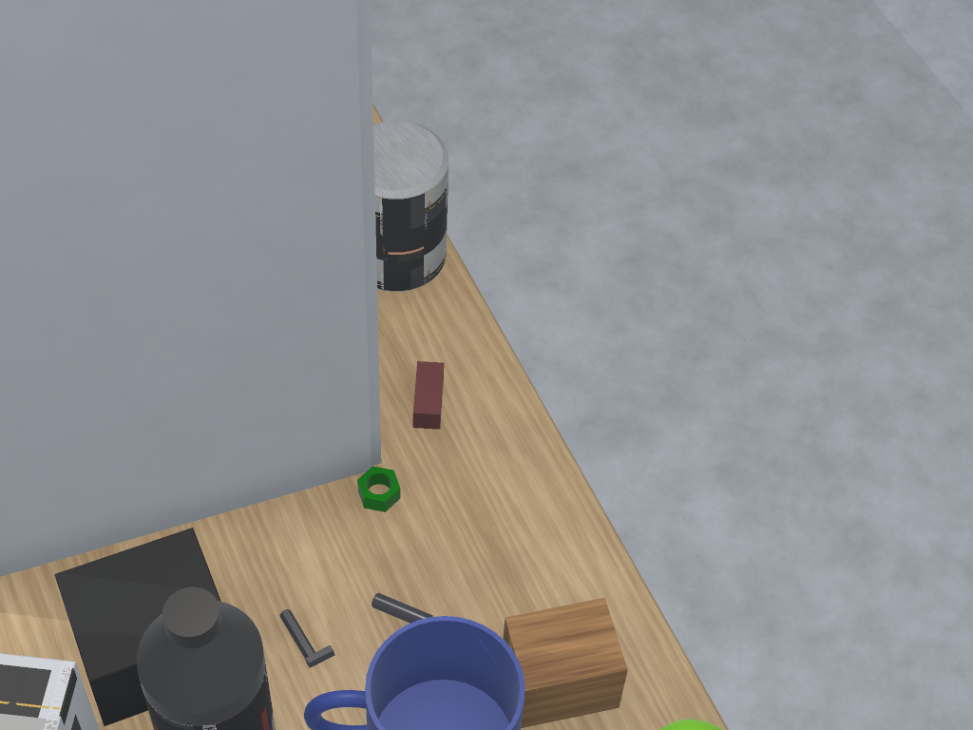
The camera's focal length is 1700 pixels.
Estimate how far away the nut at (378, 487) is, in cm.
117.4
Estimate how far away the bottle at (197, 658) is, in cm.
93.7
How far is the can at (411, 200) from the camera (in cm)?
126.0
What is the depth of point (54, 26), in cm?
77.1
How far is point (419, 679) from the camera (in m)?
1.06
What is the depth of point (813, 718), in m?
1.72
